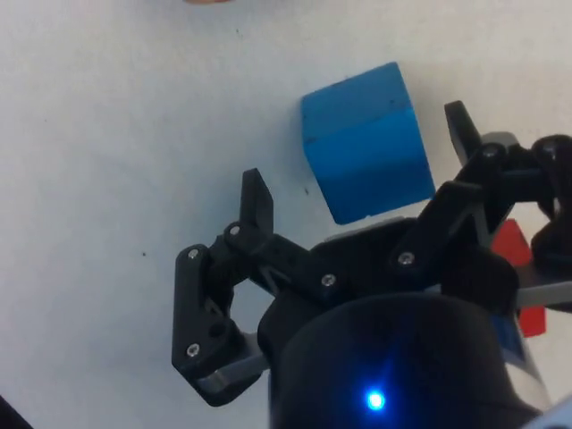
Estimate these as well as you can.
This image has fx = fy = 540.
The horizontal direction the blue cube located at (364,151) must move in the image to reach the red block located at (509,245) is right.
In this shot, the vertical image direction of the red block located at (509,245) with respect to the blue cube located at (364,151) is down.
